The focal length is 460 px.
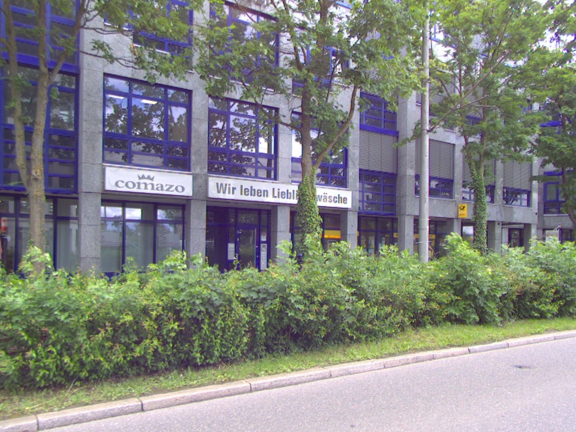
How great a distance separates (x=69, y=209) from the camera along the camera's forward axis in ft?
53.7

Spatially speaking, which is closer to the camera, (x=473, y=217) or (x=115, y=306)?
(x=115, y=306)

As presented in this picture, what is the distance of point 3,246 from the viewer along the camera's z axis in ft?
46.9

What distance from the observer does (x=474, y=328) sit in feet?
27.3

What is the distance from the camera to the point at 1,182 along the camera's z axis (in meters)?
13.0

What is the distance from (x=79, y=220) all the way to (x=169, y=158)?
379 centimetres

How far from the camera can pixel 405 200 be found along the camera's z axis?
75.2ft

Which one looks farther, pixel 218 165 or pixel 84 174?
pixel 218 165

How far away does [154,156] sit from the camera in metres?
15.3

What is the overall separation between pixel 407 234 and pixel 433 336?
52.3 feet

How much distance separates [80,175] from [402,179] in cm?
1491

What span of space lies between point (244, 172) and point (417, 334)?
1130 cm

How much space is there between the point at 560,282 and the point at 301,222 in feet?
21.2

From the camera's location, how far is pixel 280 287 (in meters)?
6.14

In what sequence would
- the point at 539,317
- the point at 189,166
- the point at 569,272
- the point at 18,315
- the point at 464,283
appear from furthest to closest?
the point at 189,166, the point at 569,272, the point at 539,317, the point at 464,283, the point at 18,315

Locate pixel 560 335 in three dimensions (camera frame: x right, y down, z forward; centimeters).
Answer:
(489, 210, 883)

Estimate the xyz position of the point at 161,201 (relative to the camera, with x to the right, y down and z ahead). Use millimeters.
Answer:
(-5087, -553, 18168)

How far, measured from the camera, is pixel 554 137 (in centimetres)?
2190

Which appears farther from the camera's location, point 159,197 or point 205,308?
point 159,197

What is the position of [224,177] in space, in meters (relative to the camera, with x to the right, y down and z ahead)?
(-2.33, -1.34, 16.65)

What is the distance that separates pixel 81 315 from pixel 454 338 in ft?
18.6

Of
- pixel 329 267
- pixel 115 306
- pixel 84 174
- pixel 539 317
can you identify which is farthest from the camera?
pixel 84 174

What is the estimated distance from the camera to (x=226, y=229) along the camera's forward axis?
2409cm
